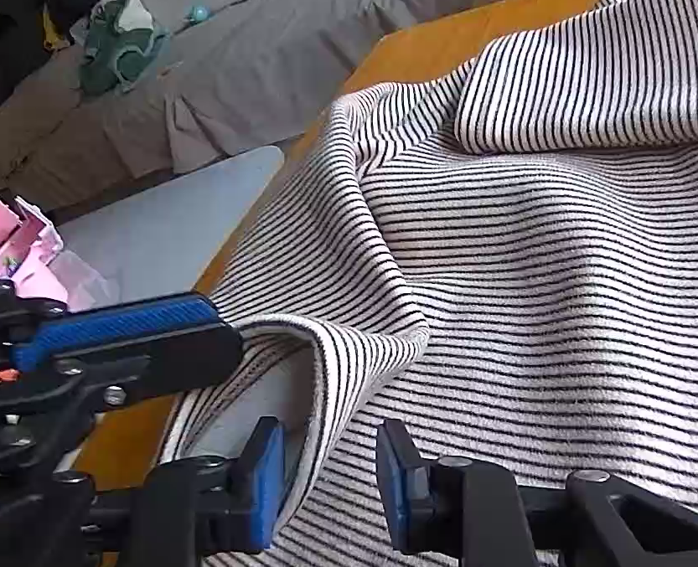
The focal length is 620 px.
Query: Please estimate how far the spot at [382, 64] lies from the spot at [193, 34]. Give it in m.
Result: Just about 1.293 m.
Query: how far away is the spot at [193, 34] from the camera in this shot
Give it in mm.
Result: Looks like 1568 mm.
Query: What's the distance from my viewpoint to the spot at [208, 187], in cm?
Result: Somewhere near 82.1 cm.
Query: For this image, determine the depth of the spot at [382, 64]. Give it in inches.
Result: Close to 18.3 in.
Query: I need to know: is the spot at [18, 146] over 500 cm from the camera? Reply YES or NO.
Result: NO
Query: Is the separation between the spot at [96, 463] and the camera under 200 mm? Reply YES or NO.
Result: NO
